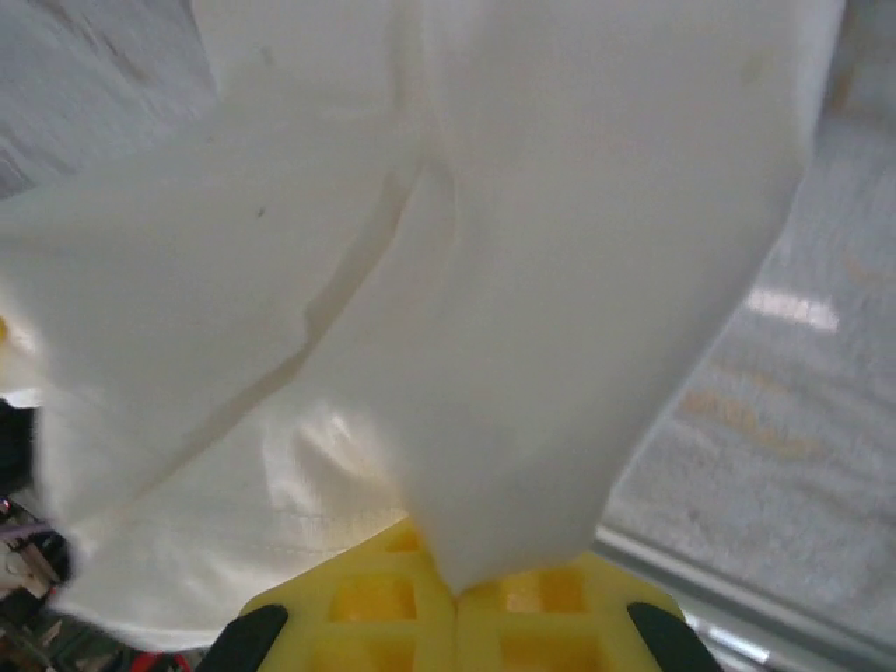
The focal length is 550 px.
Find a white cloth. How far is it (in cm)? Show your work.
Location: (452, 237)
Opposite edges: (11, 324), (721, 324)
Span in pixels = 721 - 11 = 710 px
Actual span ≈ 20.9 cm
Depth = focal length × actual span / span in pixels = 550 × 20.9 / 710 = 16.2 cm
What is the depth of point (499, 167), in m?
0.180
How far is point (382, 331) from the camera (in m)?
0.163
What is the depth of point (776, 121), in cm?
14.5
